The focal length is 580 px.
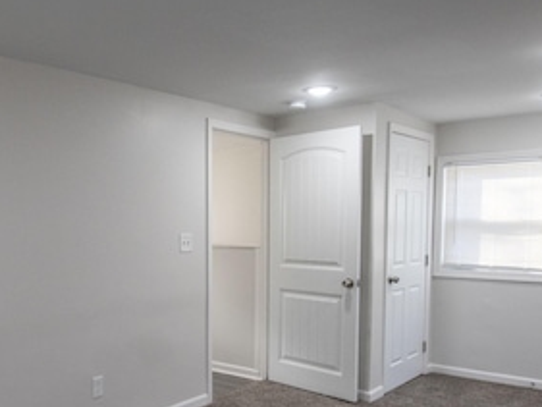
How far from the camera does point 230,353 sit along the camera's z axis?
5.06 m

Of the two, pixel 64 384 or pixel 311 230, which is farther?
pixel 311 230

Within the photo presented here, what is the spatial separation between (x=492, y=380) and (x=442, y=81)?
265 centimetres

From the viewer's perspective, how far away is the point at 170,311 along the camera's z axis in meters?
3.78

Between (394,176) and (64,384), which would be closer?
(64,384)

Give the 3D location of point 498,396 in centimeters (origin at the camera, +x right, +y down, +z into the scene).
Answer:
(168, 149, 475)

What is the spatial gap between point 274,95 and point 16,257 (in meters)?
2.04

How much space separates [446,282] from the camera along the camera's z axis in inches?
212

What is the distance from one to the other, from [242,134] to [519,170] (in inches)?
87.4

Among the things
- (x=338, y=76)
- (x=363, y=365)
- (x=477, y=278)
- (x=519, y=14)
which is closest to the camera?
(x=519, y=14)

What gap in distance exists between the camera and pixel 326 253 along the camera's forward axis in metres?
4.49

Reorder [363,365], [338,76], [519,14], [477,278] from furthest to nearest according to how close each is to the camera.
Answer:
1. [477,278]
2. [363,365]
3. [338,76]
4. [519,14]

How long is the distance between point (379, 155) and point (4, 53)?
2739mm

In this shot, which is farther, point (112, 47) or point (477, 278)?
point (477, 278)

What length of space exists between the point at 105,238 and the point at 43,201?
480 millimetres

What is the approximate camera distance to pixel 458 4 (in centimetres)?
256

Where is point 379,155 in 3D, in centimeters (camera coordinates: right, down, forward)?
(72, -32, 453)

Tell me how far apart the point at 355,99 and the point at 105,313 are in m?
2.28

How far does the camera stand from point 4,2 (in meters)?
2.13

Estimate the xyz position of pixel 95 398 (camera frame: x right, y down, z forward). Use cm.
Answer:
(-102, 115, 319)

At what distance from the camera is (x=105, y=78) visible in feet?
10.9

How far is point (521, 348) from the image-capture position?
5.08m

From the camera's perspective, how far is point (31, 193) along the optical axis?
9.43 ft
